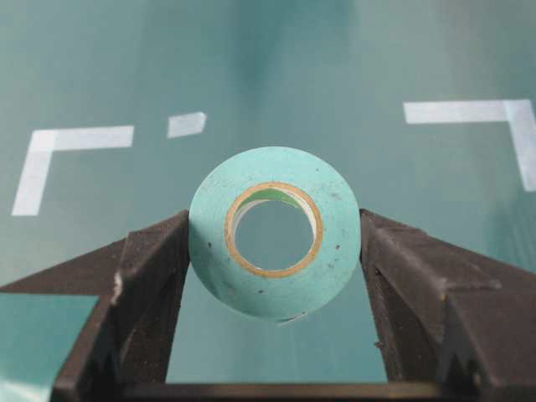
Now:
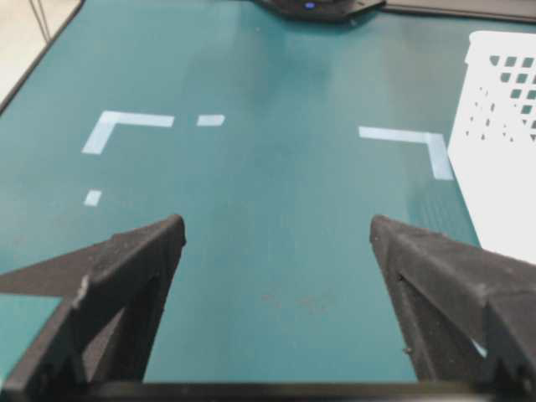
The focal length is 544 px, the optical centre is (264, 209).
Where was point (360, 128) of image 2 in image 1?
[407, 107]
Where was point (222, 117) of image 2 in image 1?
[202, 116]
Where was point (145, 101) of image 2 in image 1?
[89, 102]
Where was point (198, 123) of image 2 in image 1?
[169, 134]
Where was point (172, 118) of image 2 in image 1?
[130, 130]
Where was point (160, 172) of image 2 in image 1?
[124, 236]
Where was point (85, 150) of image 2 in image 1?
[16, 210]
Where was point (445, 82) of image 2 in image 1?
out of view
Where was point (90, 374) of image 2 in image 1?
on the gripper
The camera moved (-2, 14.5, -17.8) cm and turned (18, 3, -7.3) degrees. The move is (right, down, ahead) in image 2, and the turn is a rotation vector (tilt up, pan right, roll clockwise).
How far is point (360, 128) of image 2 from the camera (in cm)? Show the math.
Match in image 1: (407, 107)
Lens distortion: small
Without the rotation = (407, 107) rotated by (-18, -3, 7.3) degrees = (377, 296)
Parallax in y = 296 - 128 = 168 px
Pixels from centre = 296 - 209 = 87 px
Depth = (focal length · move down - pixels from centre · move ahead) / parallax = (544 · 14.5 - 87 · (-17.8)) / 168 = (7888 - (-1548.6)) / 168 = 9436.6 / 168 = 56.2 cm
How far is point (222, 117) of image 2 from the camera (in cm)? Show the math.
Match in image 1: (202, 116)
Lens distortion: small
Without the rotation = (202, 116) rotated by (-18, -3, 7.3) degrees = (175, 279)
Parallax in y = 279 - 117 = 162 px
Pixels from centre = 279 - 209 = 70 px
Depth = (focal length · move down - pixels from centre · move ahead) / parallax = (544 · 14.5 - 70 · (-17.8)) / 162 = (7888 - (-1246)) / 162 = 9134 / 162 = 56.4 cm
